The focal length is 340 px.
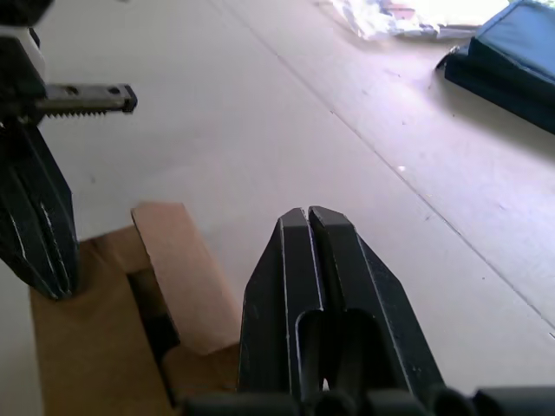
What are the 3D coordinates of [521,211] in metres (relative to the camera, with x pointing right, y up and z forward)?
(0.186, -0.004, 0.255)

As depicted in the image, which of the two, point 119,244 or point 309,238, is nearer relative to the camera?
point 309,238

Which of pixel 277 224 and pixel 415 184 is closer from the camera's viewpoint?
pixel 277 224

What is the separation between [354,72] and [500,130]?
6.32 inches

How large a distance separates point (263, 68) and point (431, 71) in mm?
201

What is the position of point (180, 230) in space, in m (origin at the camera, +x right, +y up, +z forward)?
(-0.039, -0.010, 0.139)

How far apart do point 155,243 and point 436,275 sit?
0.173m

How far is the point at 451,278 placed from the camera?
21.4cm

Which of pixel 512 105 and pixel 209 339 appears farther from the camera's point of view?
pixel 512 105

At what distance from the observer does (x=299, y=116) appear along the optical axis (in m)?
0.313

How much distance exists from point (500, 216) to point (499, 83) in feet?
0.592

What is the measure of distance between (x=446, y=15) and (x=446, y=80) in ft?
0.396

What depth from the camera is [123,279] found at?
0.418 ft

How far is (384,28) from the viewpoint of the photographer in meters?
0.426

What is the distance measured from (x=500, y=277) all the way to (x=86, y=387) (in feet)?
0.763

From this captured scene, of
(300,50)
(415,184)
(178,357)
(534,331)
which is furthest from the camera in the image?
(300,50)

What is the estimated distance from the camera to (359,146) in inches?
11.64

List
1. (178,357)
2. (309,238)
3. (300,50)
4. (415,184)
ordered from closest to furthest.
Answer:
(309,238), (178,357), (415,184), (300,50)

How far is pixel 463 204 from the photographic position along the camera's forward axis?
0.261 meters

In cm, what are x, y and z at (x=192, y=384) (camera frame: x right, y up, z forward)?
(-2.5, -5.3, 10.1)

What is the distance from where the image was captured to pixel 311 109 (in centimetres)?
32.2

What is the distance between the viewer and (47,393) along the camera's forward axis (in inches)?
3.91

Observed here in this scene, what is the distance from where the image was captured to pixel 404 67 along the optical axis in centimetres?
39.7
